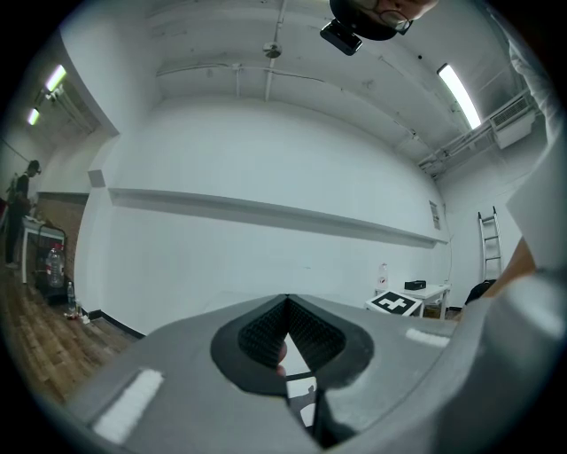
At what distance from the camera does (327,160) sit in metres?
1.27

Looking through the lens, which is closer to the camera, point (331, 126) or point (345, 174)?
point (345, 174)

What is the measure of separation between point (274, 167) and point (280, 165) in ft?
0.20

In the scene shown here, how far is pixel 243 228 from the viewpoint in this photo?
1097 mm

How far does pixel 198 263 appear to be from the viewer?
946 millimetres

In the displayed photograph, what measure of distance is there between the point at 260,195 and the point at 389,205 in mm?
1485

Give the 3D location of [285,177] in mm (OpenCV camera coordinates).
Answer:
(11, -429, 1120)

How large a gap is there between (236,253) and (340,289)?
100.9cm

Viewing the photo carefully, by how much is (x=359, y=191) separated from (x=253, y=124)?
1322 mm

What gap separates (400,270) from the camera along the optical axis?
1351 mm

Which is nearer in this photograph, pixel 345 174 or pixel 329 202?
pixel 329 202

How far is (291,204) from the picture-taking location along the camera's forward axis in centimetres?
107.3

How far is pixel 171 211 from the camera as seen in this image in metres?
0.98

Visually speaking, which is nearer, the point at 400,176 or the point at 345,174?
the point at 345,174

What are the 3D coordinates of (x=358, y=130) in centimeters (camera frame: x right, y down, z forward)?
(108.2, -141.4, 155.9)

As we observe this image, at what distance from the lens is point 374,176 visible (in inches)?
54.73

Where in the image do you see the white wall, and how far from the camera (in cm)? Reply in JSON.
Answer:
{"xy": [267, 240], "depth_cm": 111.7}

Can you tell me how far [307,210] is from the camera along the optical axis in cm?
110.0
